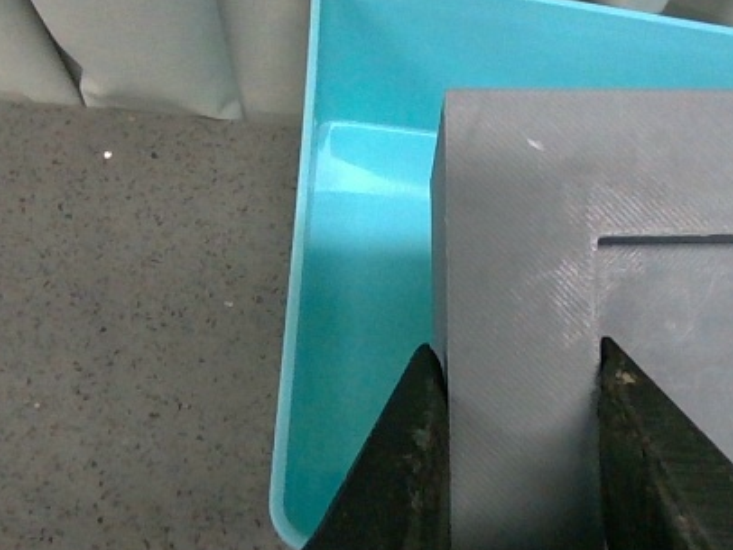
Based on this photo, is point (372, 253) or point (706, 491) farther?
point (372, 253)

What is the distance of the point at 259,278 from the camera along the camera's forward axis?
35.7 cm

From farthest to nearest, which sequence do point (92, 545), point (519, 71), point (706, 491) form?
point (519, 71), point (92, 545), point (706, 491)

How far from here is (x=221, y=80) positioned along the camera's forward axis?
375 millimetres

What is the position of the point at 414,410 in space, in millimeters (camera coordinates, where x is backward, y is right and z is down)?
(-85, 6, 16)

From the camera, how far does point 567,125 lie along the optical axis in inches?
3.68

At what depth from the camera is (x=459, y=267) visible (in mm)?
92

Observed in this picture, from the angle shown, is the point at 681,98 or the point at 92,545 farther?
the point at 92,545

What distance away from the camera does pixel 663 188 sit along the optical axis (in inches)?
3.65

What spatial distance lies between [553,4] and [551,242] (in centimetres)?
27.0

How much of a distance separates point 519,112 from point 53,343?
0.285 metres

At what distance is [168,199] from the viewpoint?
1.214 feet

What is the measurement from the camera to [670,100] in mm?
93

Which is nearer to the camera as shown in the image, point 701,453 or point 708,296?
point 701,453

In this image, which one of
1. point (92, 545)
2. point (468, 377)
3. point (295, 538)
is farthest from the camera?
point (92, 545)

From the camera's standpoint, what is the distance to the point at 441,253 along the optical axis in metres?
0.098

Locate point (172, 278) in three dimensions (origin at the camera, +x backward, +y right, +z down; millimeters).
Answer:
(-350, -90, 1)

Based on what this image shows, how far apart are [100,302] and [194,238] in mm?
52

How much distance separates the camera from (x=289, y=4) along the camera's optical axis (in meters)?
0.343

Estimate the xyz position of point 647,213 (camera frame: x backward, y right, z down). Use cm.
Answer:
(-9.2, 3.7, -0.8)

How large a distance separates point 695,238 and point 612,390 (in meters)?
0.026

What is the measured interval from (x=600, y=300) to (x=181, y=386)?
26.4 cm
